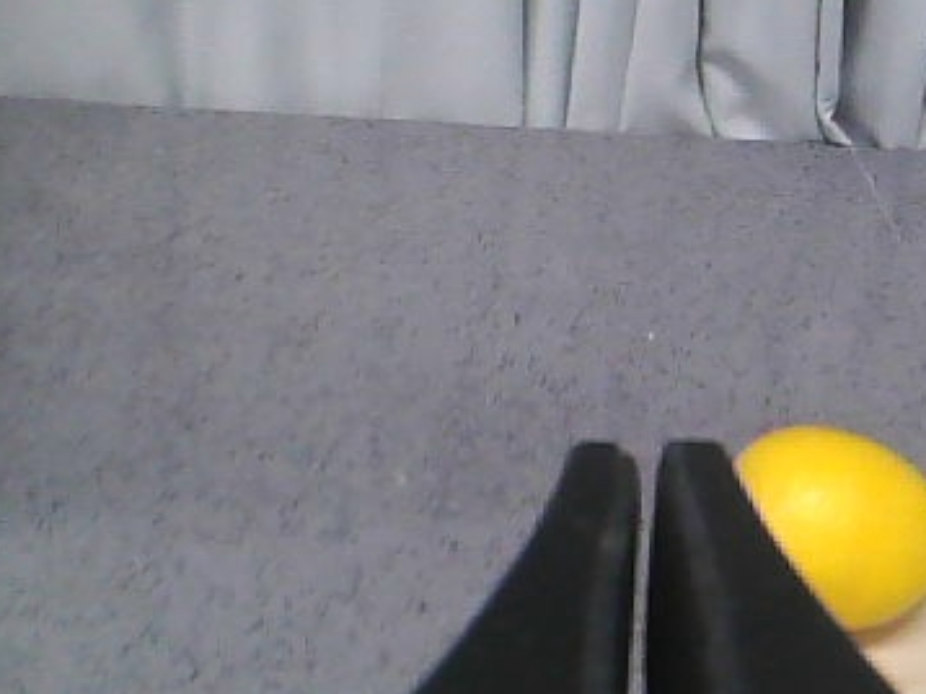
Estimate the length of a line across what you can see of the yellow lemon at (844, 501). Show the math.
Actual size ≈ 7.1 cm
Edge pixels: (788, 428), (919, 598)
Apparent size = √((919 − 788)² + (598 − 428)²) = 215 px
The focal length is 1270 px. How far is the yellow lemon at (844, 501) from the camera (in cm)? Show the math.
Distance from the camera = focal length × actual size / apparent size = 1270 × 7.1 / 215 = 41.9 cm
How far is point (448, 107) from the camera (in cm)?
76.0
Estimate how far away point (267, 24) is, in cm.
72.7
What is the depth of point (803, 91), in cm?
77.7
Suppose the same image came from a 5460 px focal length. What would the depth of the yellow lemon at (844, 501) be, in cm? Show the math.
Distance from the camera = focal length × actual size / apparent size = 5460 × 7.1 / 215 = 180.3 cm
